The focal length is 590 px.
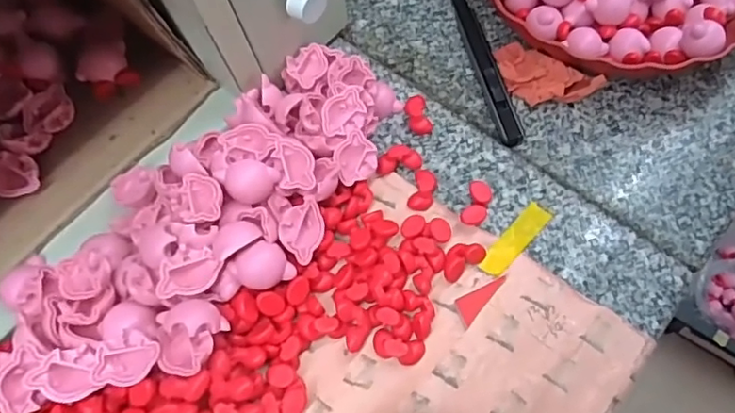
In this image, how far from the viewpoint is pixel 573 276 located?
1.216 feet

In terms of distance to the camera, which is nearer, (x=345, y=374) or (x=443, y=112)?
(x=345, y=374)

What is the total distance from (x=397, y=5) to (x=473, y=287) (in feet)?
0.847

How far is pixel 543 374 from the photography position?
0.347m

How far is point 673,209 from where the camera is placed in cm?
38.9

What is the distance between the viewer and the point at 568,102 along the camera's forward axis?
0.431m

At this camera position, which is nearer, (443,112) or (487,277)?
(487,277)

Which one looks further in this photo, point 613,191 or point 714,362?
point 714,362

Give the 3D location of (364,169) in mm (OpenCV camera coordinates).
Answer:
(-1, -25, 391)

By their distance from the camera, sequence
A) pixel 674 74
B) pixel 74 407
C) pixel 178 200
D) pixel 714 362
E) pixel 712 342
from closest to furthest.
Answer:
pixel 74 407 → pixel 178 200 → pixel 674 74 → pixel 712 342 → pixel 714 362

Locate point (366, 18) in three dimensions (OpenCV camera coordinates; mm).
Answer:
(0, -158, 492)

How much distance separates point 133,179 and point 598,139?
0.328m

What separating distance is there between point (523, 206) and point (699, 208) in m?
0.126

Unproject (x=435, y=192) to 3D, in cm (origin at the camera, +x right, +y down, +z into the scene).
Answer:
(4.9, -1.0, 40.8)

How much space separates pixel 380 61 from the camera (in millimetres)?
473

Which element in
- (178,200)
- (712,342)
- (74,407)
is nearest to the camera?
(74,407)

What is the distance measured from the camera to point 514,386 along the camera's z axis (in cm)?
34.6

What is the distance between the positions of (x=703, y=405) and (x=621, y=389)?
2.818 ft

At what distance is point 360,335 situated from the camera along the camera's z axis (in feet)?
1.172

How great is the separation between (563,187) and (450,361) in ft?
0.490

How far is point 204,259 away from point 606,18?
0.332 m

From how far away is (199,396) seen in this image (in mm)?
330

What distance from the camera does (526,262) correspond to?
14.76 inches
